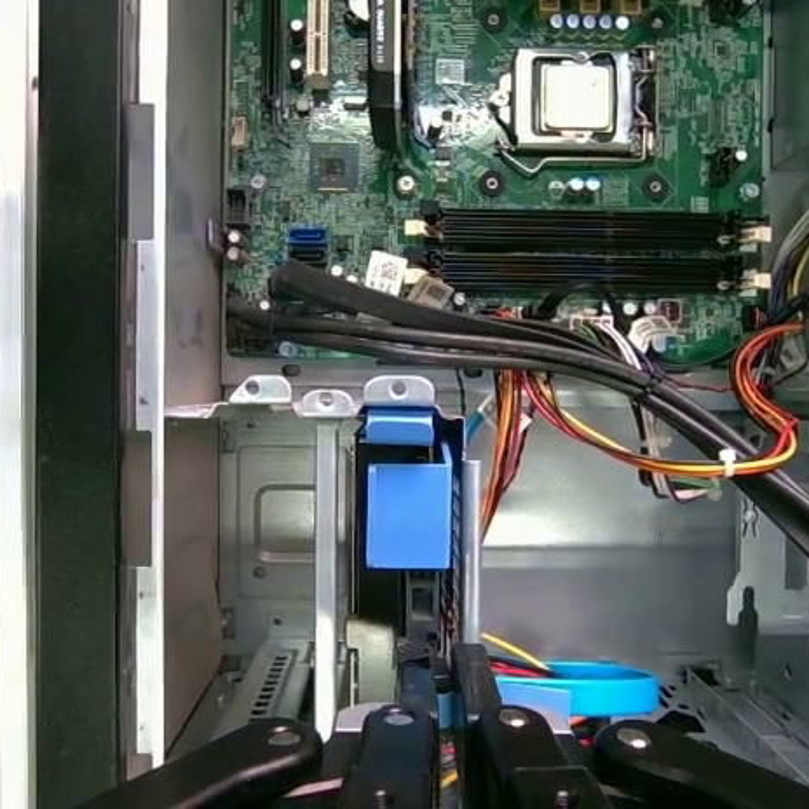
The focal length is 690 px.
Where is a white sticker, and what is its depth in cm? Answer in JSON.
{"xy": [387, 267], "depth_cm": 24.0}
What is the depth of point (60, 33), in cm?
15.2
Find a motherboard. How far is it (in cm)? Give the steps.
Location: (464, 142)
Endpoints: (227, 166), (761, 166)
Span in pixels = 761 - 227 = 534 px
Physical span ≈ 24.3 cm
Depth = focal length × physical span / span in pixels = 690 × 24.3 / 534 = 31.4 cm
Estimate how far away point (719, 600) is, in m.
0.330
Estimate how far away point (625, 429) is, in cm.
32.9
